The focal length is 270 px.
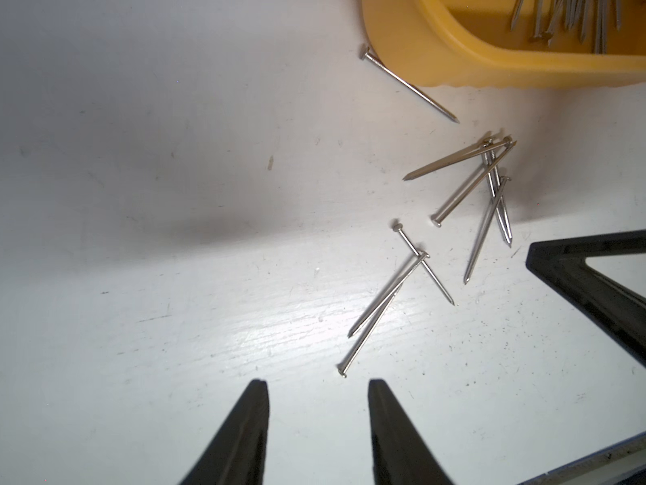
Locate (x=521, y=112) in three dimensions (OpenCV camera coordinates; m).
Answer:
(0.136, -0.084, 0.185)

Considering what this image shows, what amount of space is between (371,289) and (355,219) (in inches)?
1.81

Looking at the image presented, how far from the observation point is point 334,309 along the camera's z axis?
179 millimetres

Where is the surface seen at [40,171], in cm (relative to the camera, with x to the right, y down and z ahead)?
(-13.9, -3.3, 13.1)

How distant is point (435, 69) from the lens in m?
0.129

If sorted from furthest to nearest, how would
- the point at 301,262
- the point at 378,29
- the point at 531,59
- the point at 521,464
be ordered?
the point at 521,464 → the point at 301,262 → the point at 378,29 → the point at 531,59

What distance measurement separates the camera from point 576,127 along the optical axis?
198 mm

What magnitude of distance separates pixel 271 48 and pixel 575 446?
1.321 ft

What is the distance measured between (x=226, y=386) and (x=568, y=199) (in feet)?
0.906

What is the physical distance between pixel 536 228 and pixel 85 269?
295 millimetres

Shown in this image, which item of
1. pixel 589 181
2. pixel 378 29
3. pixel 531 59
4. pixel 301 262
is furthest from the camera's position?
pixel 589 181

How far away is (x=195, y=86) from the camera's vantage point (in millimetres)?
139

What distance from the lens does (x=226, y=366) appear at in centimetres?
17.0

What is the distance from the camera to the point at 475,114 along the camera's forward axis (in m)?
0.178

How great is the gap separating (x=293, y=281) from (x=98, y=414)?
13.2cm

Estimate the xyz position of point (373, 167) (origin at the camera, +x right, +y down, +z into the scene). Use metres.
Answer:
(0.031, -0.043, 0.168)

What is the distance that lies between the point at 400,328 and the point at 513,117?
0.156m

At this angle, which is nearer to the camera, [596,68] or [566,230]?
[596,68]

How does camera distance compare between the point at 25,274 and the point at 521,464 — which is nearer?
the point at 25,274

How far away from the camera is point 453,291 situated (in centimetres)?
19.8

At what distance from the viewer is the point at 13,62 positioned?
0.400 ft

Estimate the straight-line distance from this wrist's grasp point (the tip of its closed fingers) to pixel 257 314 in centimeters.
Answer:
8.3

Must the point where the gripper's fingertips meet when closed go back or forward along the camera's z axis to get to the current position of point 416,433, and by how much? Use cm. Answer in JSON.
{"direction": "back", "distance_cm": 2.5}

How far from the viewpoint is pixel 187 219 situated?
15.0 centimetres

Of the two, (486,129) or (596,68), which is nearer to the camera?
(596,68)

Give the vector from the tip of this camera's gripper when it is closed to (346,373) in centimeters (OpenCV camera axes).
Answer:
(1.6, 3.6, 9.4)

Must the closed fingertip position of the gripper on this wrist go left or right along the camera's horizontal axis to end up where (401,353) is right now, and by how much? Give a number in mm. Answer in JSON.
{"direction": "right", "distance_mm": 57}
